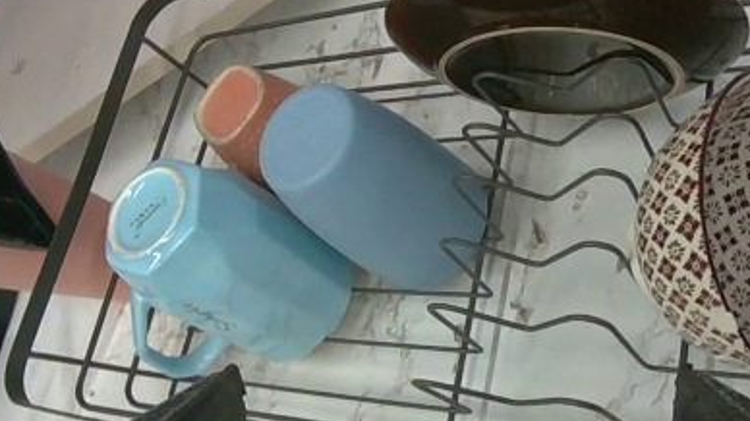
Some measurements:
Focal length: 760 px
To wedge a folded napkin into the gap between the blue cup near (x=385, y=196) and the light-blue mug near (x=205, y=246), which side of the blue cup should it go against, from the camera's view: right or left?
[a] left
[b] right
[a] left
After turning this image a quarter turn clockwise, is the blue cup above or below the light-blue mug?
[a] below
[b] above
[a] below
